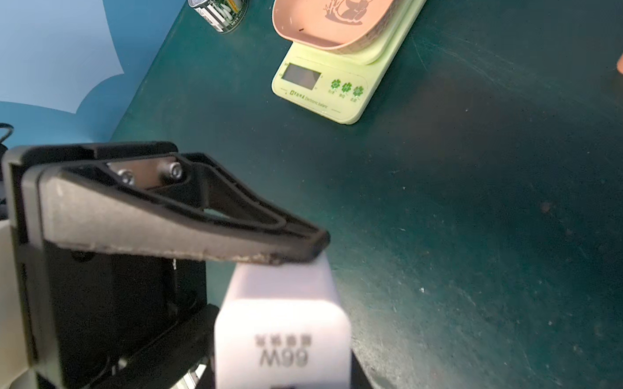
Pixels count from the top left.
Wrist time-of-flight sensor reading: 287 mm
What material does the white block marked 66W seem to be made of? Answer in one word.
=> Plastic
i need the depth for the electronic scale at x=328, y=89
=> 33.8 centimeters.
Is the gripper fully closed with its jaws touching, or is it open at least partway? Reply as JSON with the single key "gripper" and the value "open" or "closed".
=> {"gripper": "open"}
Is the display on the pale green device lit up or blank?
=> Blank
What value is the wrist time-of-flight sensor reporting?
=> 287 mm
If I'm looking through this camera, how far away is the spot at x=56, y=285?
=> 8.6 centimeters.
